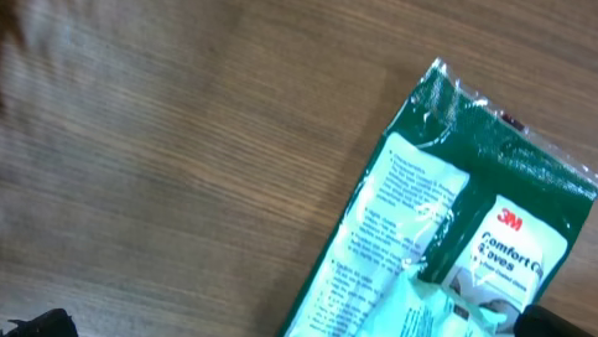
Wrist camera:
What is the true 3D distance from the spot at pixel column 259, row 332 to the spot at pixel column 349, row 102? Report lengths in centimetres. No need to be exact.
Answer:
~14 cm.
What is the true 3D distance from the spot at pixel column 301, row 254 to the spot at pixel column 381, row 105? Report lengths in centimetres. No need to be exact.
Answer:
~10 cm.
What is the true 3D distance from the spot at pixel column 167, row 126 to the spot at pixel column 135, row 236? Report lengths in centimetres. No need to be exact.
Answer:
~6 cm.
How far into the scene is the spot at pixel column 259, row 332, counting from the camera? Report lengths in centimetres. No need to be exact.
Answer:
~23 cm.
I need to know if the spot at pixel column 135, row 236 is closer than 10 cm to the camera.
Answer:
No.
